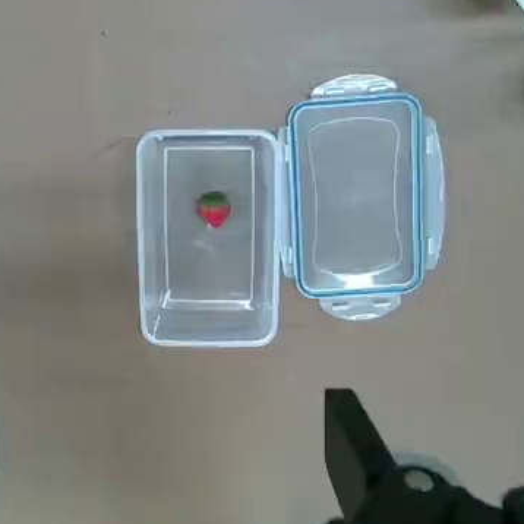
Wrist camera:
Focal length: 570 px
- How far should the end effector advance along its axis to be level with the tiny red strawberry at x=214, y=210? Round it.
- 16 in
